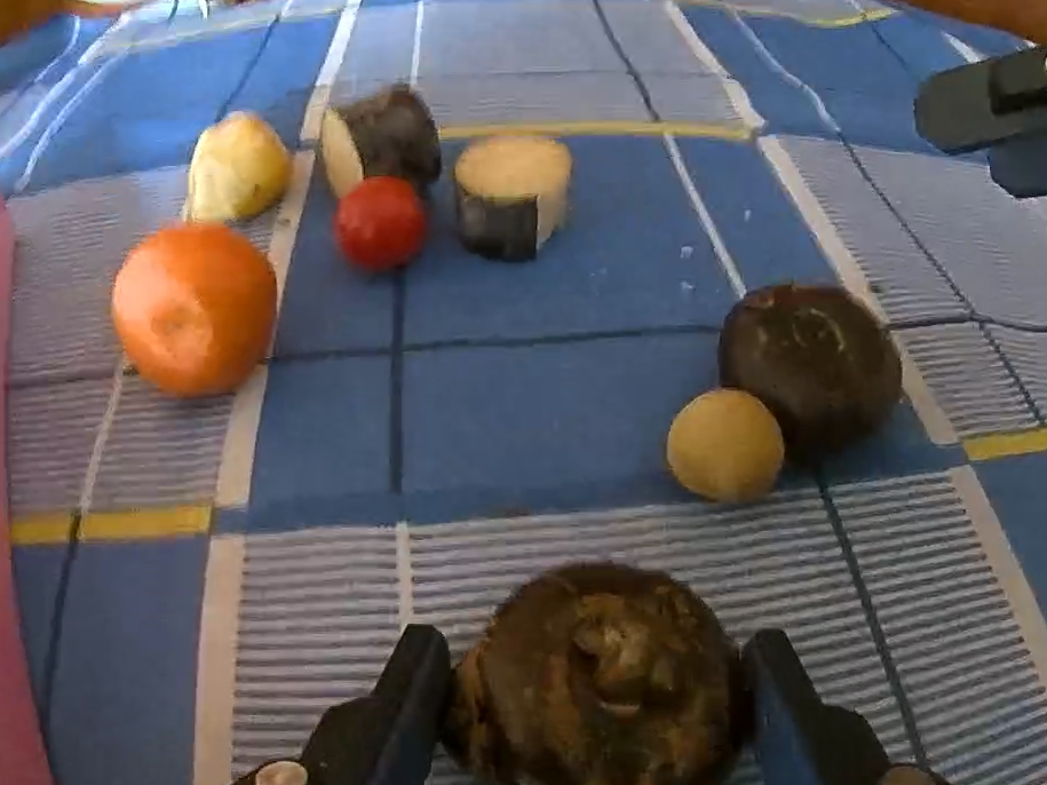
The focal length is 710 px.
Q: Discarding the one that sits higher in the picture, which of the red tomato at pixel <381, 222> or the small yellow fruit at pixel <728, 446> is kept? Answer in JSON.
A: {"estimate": "the small yellow fruit"}
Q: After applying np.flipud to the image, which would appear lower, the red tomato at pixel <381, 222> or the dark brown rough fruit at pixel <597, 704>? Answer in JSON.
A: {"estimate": "the red tomato"}
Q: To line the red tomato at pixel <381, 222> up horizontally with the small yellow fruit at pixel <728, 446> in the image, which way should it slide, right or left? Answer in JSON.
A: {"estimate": "right"}
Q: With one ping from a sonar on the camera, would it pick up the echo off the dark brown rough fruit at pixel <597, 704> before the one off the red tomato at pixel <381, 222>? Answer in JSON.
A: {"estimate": "yes"}
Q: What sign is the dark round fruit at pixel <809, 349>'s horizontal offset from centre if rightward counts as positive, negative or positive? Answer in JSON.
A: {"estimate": "positive"}
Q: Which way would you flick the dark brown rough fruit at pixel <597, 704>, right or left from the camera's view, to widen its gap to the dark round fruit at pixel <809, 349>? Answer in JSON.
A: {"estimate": "left"}
